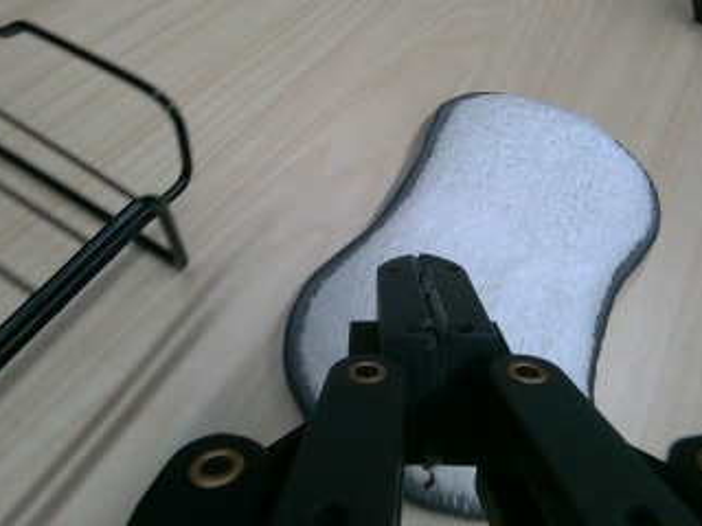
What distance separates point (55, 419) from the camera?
14.2cm

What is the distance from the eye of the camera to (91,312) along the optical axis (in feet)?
0.516

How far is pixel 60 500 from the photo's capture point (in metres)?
0.133

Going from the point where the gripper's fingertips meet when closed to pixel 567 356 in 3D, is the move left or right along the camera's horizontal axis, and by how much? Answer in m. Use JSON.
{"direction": "right", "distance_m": 0.056}

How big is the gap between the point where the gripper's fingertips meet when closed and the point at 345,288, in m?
0.056

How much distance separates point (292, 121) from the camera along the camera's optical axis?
0.666 ft

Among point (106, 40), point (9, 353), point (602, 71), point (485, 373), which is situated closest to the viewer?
point (485, 373)

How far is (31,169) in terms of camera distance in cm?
17.8

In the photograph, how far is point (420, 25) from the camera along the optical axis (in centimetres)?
24.1

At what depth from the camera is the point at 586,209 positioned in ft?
0.606

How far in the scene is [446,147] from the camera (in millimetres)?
196

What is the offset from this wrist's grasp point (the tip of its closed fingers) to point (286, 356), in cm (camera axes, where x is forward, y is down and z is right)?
(4.2, 2.3, -3.6)

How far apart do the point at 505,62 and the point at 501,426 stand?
217mm

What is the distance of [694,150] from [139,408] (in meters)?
0.260

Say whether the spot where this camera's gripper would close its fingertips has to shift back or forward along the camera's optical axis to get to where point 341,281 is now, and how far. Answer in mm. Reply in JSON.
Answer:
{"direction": "forward", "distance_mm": 55}

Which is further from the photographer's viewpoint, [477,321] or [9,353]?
[9,353]

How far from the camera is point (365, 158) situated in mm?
197

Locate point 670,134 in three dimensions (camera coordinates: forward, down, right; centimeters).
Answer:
(22.3, -6.3, 15.6)

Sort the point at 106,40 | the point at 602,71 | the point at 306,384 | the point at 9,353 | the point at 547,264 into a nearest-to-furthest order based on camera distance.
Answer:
1. the point at 9,353
2. the point at 306,384
3. the point at 547,264
4. the point at 106,40
5. the point at 602,71

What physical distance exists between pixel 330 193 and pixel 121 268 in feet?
0.258

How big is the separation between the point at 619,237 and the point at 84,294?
0.195 meters

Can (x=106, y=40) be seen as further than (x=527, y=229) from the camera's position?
Yes

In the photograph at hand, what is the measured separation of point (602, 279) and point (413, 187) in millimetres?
78

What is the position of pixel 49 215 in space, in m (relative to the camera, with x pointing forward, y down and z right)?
(0.172, -0.017, -0.106)

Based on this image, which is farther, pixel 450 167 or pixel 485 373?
pixel 450 167

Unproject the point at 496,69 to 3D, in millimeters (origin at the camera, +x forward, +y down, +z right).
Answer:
(232, -96, 73)

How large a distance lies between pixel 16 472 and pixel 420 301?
4.93 inches
